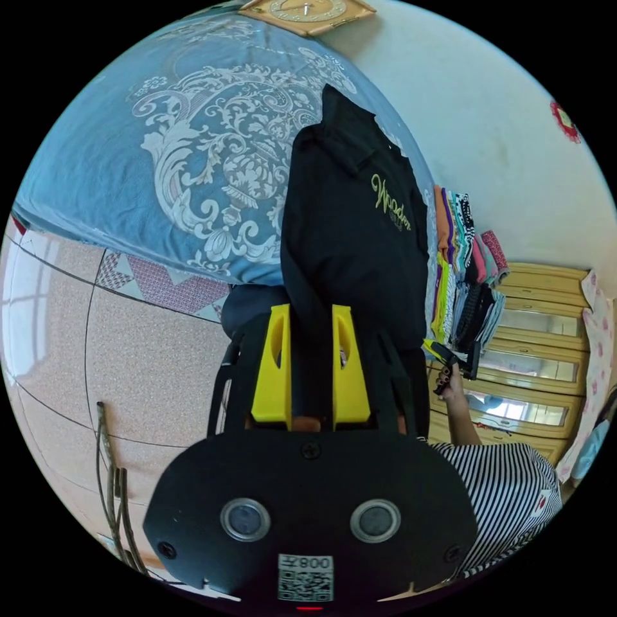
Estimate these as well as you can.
hey which is further back, the point at column 403, row 295 or the point at column 456, row 297 -> That would be the point at column 456, row 297.
Q: distance between the point at column 456, row 297 and the point at column 207, row 179 (cm)? -> Looks like 189.0 cm.
Estimate the real-world distance between the point at column 464, row 273 and the point at column 403, row 295. [cm] -> I'd say 136.7 cm.
Please report the distance between the lens and the point at column 407, row 253. [cm] -> About 61.4 cm from the camera.
Need the farther of the point at column 458, row 333 and the point at column 207, row 179 from the camera. -> My answer is the point at column 458, row 333.
